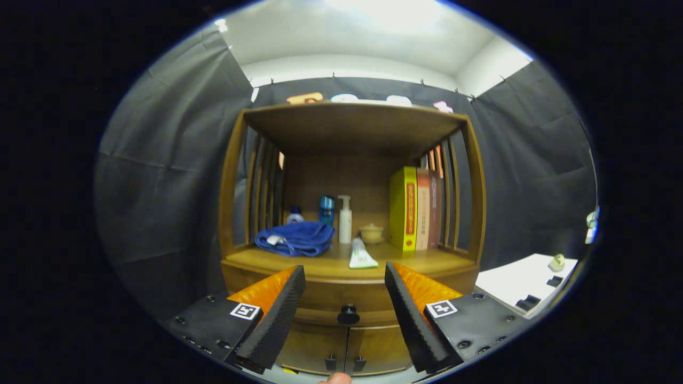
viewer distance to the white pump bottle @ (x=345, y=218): 0.60 m
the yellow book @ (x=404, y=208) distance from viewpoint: 0.49 m
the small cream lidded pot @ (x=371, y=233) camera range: 0.56 m
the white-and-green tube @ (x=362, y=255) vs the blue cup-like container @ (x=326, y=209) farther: The blue cup-like container
